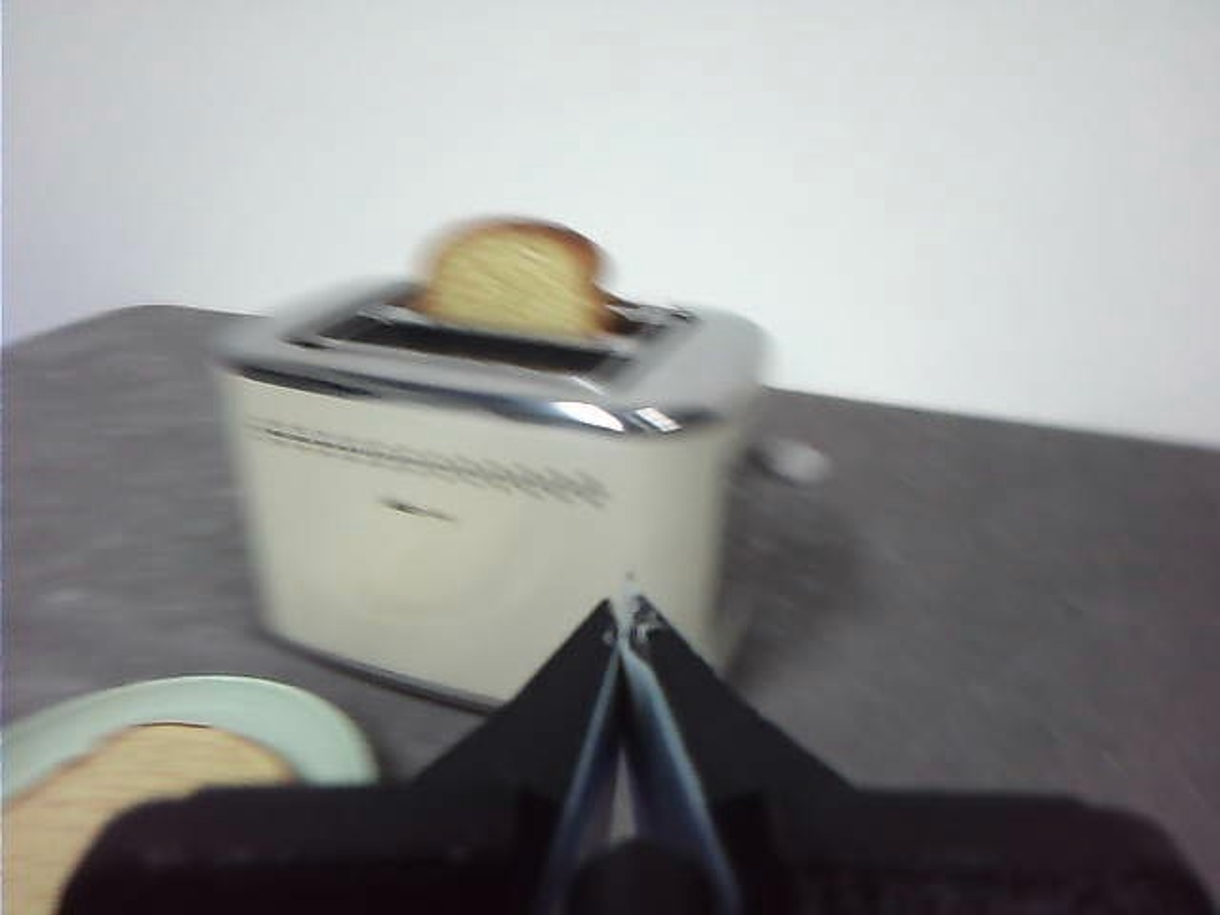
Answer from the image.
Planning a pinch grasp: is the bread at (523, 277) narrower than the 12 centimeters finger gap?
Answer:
yes
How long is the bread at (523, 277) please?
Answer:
8.5 centimeters
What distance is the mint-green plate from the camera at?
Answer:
39.9 centimeters
